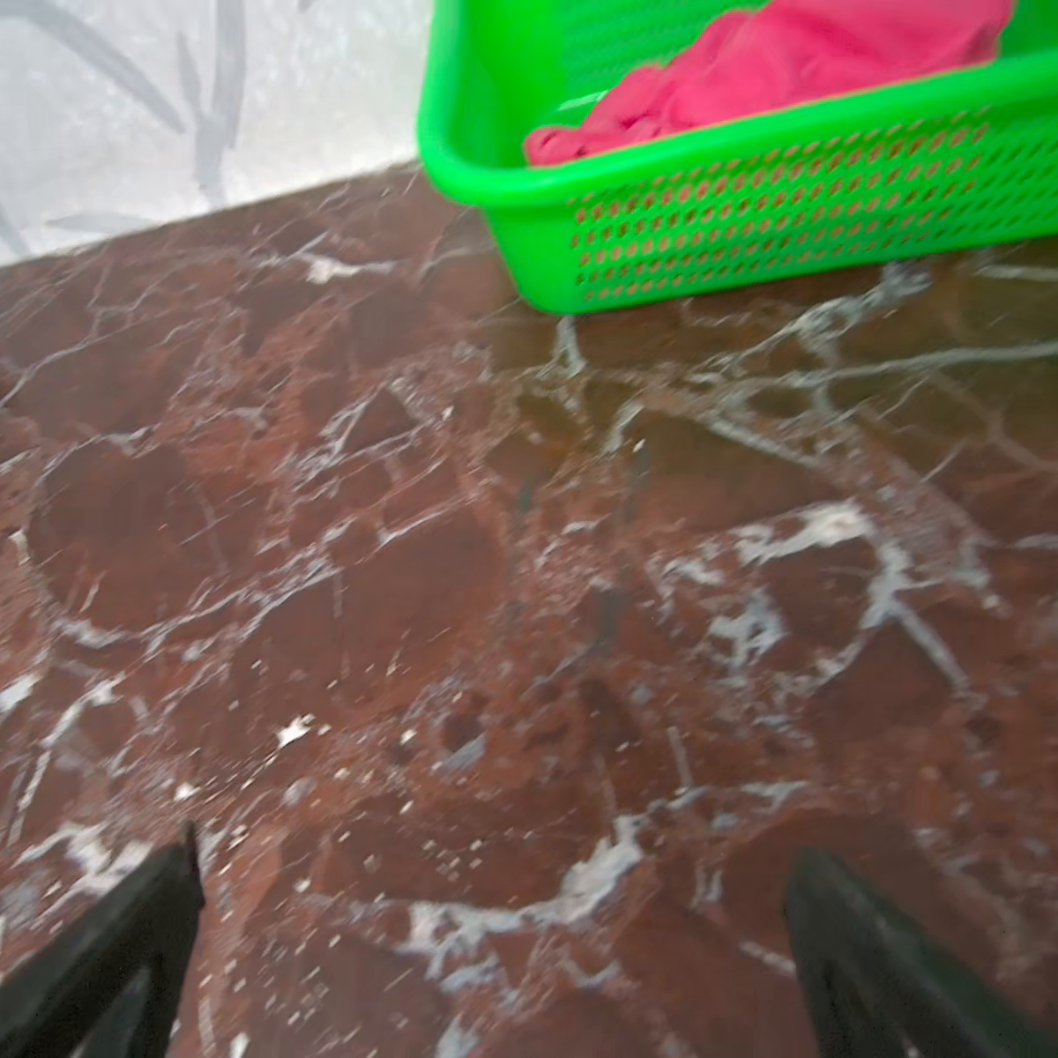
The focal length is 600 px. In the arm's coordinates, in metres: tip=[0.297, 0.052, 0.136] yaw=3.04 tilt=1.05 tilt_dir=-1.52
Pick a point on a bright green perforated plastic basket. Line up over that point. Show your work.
Bright green perforated plastic basket: at (1049, 141)
Spot straight below the gripper: (575, 902)
Offset right in the image ~ 0.213 m
Offset up in the image ~ 0.235 m
Image right, in the arm's axes = (cos(yaw), sin(yaw)) = (cos(3.04), sin(3.04)) = (-0.995, 0.101)
Image up, in the arm's axes = (-sin(yaw), cos(yaw)) = (-0.101, -0.995)
Move = offset right * image right + offset up * image up = 0.213 * (-0.995, 0.101) + 0.235 * (-0.101, -0.995) = (-0.236, -0.212) m
Target = tip + move = (0.297, 0.052) + (-0.236, -0.212) = (0.061, -0.160) m
Distance to move = sqrt((-0.236)**2 + (-0.212)**2) = 0.317 m
Lined up before the move (within 0.02 m)? 0.317 >= 0.02, so no
